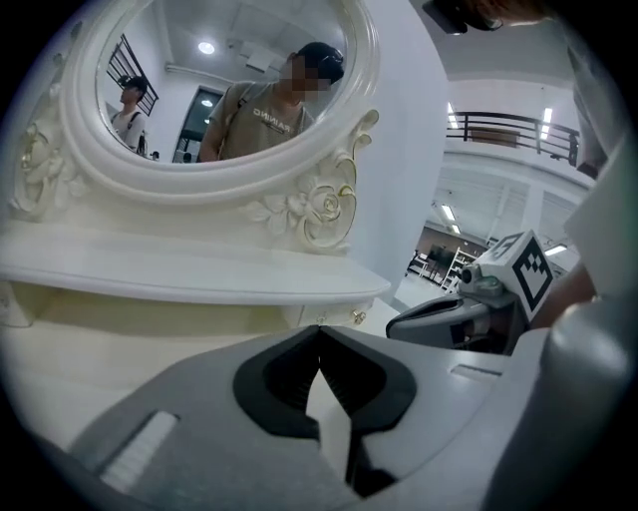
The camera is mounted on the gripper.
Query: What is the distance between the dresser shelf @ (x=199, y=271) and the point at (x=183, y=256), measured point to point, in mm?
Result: 41 millimetres
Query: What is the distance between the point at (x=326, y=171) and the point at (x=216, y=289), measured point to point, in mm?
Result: 241 millimetres
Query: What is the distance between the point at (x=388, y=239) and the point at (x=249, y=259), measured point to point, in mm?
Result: 447 millimetres
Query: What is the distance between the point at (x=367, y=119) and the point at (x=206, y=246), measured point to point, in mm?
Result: 363 millimetres
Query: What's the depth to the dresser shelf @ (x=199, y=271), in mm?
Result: 125 millimetres
